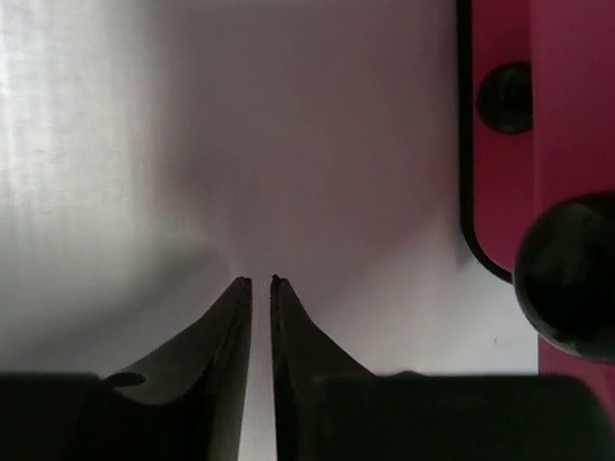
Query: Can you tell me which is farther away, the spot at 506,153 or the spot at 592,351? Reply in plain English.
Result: The spot at 506,153 is further.
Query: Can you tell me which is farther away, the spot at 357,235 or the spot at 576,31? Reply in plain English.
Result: The spot at 357,235 is further.
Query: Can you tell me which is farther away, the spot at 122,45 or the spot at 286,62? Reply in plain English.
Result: The spot at 286,62 is further.
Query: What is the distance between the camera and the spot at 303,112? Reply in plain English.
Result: About 174 millimeters from the camera.
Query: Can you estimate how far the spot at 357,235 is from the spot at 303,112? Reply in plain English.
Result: It's about 60 millimeters.
